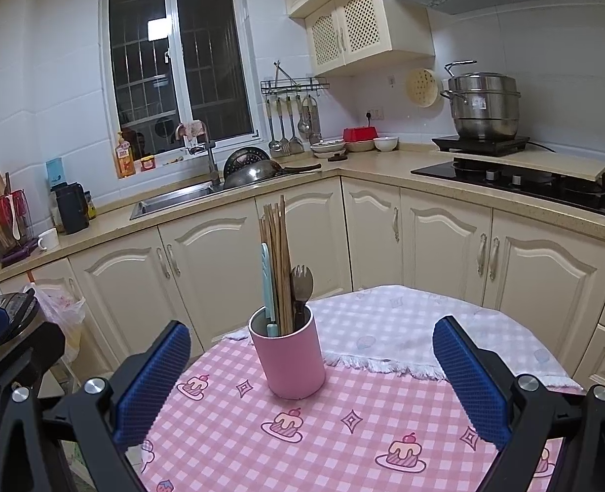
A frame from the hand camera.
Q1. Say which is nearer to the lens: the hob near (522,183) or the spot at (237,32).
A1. That would be the hob near (522,183).

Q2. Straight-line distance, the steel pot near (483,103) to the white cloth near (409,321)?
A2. Estimated: 33.0 in.

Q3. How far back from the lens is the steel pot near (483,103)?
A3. I'd estimate 32.7 in.

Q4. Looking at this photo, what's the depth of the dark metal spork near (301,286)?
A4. Its depth is about 15.4 in.

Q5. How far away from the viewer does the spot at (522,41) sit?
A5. Its depth is about 31.9 in.

